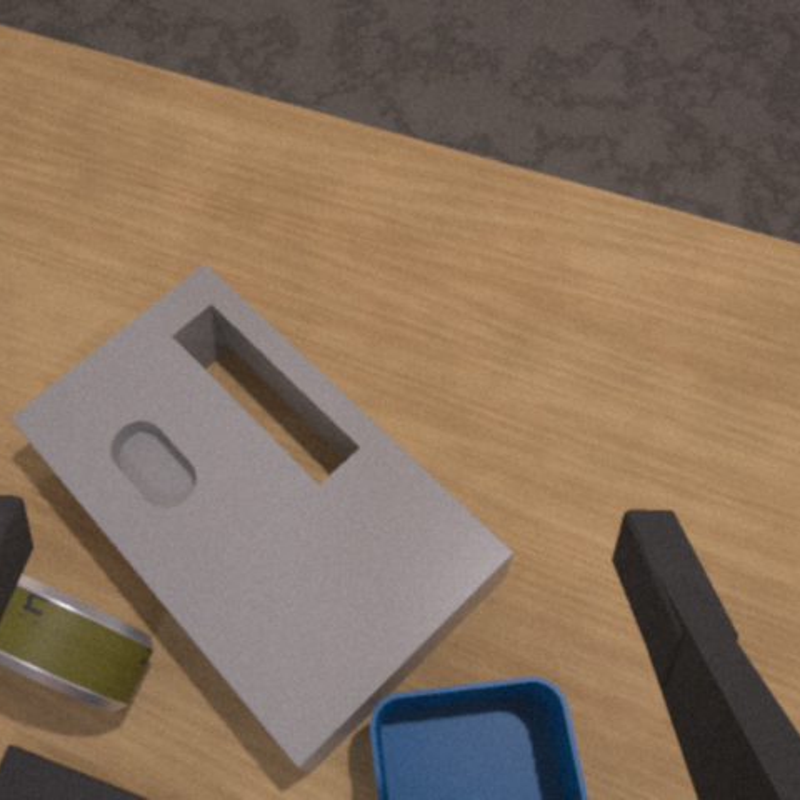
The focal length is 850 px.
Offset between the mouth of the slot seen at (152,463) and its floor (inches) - 0.5 inches
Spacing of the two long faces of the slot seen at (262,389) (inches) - 1.0 inches
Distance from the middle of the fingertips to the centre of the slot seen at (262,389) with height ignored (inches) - 5.8 inches
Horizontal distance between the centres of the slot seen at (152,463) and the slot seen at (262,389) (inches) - 2.5 inches
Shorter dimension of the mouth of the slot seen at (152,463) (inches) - 1.1 inches
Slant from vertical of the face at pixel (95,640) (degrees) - 44 deg
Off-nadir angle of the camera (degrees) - 25 deg
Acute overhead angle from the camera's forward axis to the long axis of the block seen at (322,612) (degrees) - 41 deg
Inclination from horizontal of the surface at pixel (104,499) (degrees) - 0 deg
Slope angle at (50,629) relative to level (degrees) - 21 deg
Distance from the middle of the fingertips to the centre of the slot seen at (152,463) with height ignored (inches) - 5.8 inches
